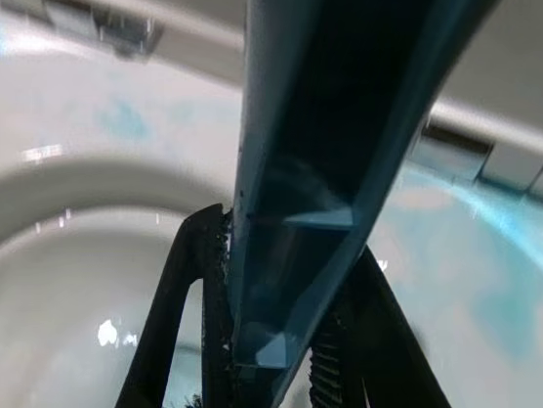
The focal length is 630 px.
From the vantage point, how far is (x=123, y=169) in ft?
1.064

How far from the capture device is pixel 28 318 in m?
0.352

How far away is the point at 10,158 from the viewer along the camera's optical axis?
0.317m

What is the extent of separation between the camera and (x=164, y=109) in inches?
12.90

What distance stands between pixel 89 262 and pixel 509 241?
0.721ft

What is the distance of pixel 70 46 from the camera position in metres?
0.341

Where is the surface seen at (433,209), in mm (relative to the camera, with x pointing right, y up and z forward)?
(77, -3, 315)

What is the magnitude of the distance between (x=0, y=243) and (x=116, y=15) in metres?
0.140

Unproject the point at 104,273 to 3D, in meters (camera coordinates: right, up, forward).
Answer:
(-0.096, -0.039, 0.355)

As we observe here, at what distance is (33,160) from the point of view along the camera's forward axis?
1.042ft

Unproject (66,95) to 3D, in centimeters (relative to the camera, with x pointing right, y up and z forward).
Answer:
(-10.8, 5.7, 33.1)

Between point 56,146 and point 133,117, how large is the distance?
42 millimetres

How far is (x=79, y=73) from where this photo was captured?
33.5 cm

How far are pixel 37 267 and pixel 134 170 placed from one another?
3.43 inches

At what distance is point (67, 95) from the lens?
0.331 meters

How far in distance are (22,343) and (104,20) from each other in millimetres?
186

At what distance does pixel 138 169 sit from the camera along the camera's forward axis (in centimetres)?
32.3

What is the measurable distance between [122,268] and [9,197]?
73 mm
